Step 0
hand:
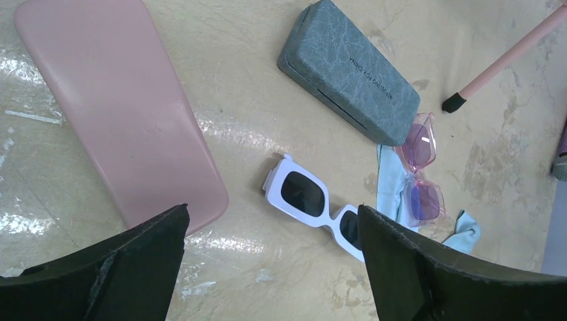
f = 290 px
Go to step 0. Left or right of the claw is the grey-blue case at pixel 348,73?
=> right
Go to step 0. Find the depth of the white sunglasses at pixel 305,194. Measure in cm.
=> 26.0
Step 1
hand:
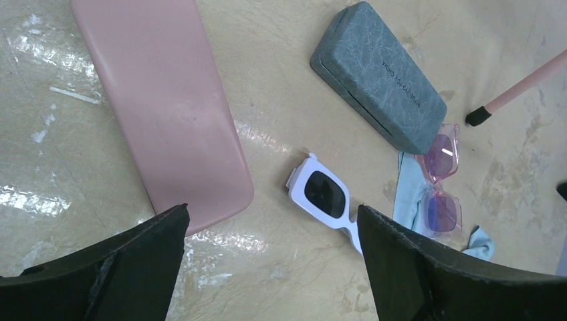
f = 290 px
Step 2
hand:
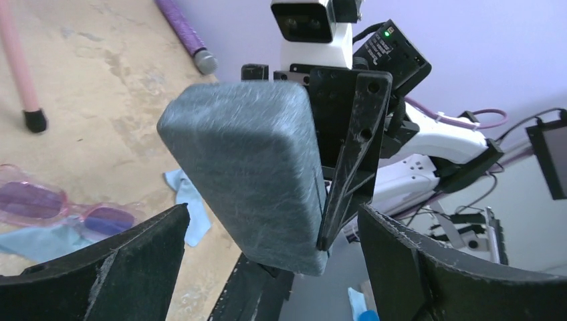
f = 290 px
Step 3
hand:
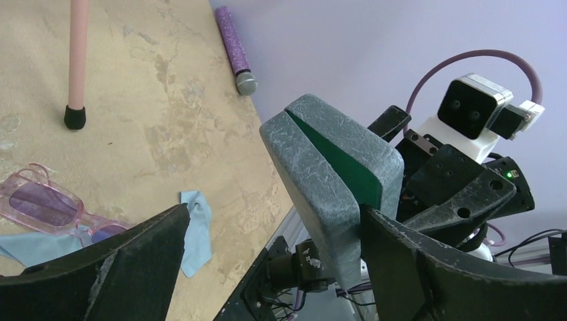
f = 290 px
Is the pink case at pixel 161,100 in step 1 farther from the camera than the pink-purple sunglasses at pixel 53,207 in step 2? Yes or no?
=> No.
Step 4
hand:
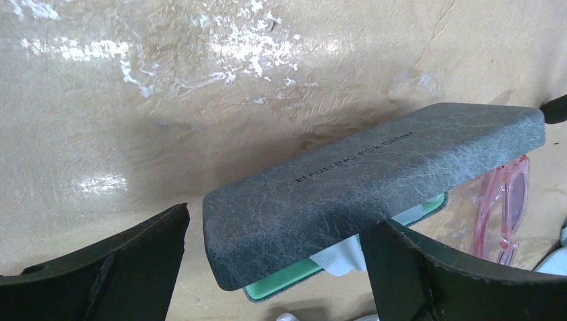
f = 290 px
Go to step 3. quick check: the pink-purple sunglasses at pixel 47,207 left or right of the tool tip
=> left
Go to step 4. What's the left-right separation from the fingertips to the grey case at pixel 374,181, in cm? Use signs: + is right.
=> 4.2
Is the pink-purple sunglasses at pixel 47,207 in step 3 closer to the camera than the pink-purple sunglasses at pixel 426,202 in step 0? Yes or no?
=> Yes.
